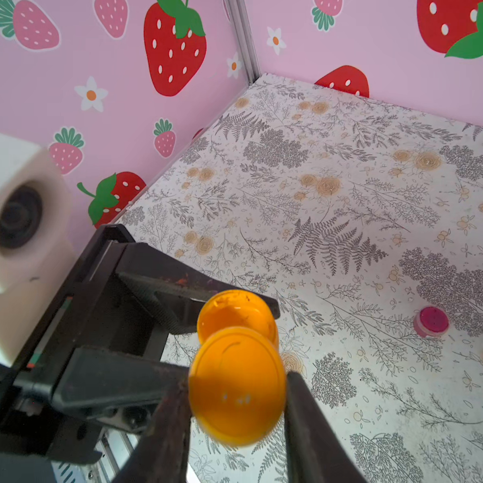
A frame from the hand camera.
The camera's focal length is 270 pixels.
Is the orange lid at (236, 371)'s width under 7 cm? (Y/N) Y
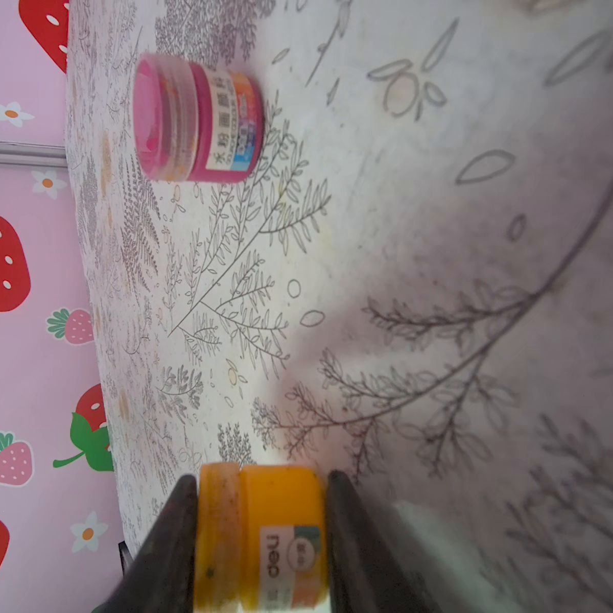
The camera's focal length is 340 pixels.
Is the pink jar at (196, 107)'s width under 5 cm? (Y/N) Y
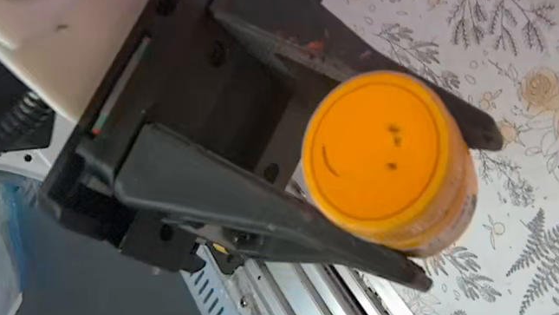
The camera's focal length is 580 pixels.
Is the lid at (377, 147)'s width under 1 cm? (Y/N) N
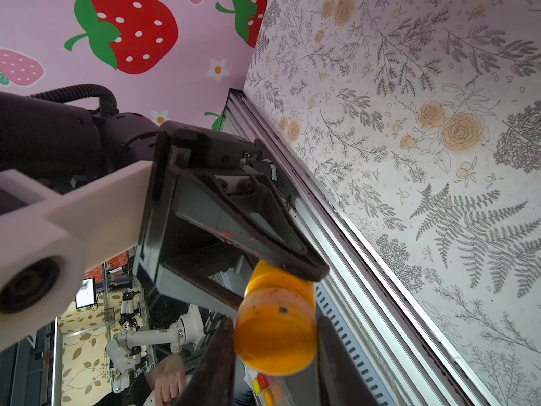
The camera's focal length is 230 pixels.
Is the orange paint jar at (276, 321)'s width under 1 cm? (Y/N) N
